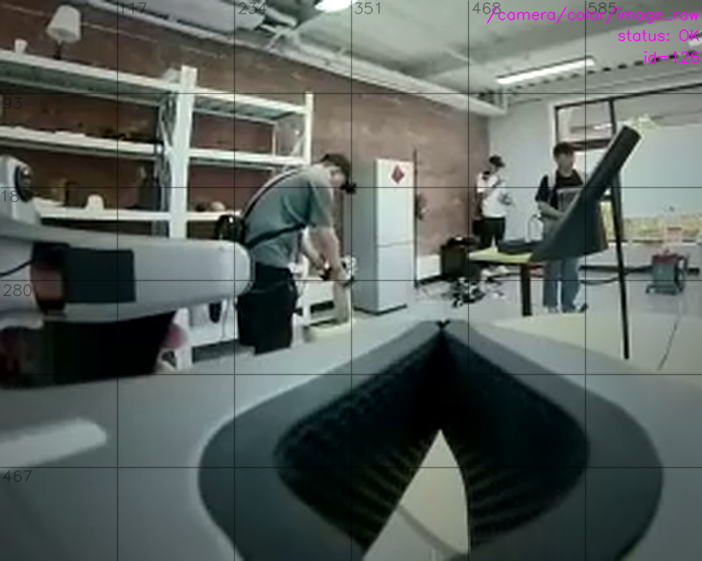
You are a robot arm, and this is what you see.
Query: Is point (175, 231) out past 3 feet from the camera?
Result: yep
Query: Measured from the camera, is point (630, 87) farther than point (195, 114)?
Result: yep
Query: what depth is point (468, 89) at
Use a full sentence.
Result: In this image, the depth of point (468, 89) is roughly 14.8 feet.
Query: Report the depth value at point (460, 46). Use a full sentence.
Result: The depth of point (460, 46) is 11.0 feet.
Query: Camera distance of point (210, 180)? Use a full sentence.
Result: The distance between the lens and point (210, 180) is 9.7 feet.
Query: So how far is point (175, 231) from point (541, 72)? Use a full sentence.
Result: The vector from point (175, 231) to point (541, 72) has a length of 11.3 feet.
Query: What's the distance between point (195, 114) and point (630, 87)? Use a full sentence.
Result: The distance separating point (195, 114) and point (630, 87) is roughly 15.9 feet.
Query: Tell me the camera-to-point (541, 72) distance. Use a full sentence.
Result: The camera sees point (541, 72) at a depth of 9.9 feet.
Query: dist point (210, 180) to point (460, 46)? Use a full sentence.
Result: Measured in 3D, the distance from point (210, 180) to point (460, 46) is 9.2 feet.
